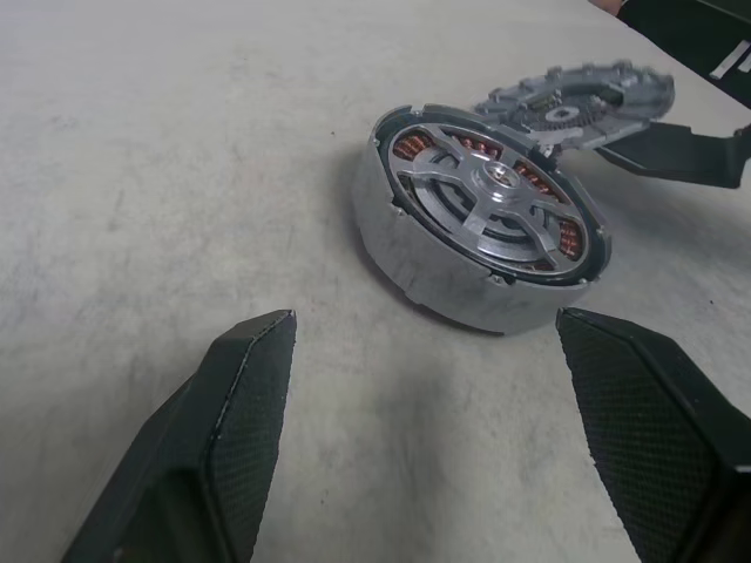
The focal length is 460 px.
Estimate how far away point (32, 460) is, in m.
0.087
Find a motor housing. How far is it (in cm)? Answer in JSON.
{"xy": [474, 251], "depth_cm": 13.4}
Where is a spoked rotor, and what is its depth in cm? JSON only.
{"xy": [494, 199], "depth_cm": 15.6}
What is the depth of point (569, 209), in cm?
17.2
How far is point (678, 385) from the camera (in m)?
0.066
